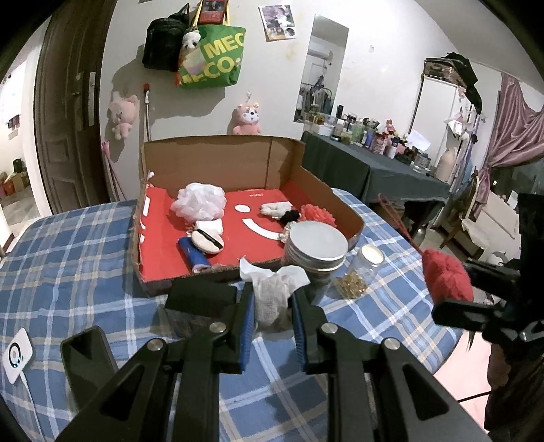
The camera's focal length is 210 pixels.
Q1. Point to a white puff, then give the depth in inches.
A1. (199, 201), 13 in

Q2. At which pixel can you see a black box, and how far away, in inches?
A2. (201, 294), 7 in

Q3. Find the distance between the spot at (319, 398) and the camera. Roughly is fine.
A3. Roughly 7 in

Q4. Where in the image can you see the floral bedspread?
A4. Not in the image

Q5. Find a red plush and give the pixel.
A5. (447, 277)

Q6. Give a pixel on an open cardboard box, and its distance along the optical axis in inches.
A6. (211, 160), 16 in

